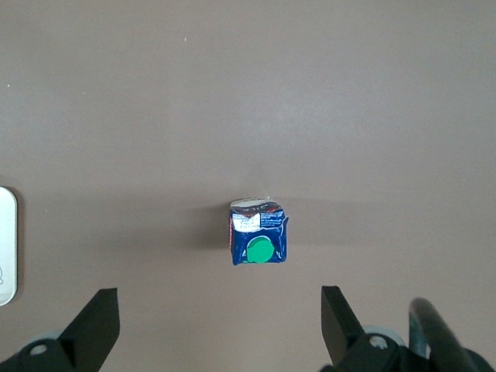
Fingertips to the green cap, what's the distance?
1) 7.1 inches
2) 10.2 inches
2
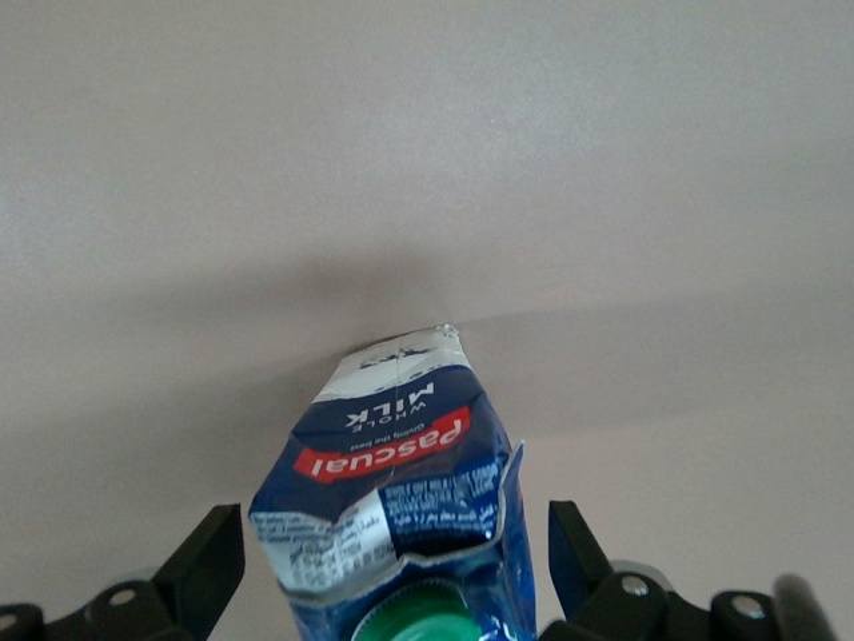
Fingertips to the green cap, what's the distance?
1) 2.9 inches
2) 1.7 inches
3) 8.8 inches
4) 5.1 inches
2
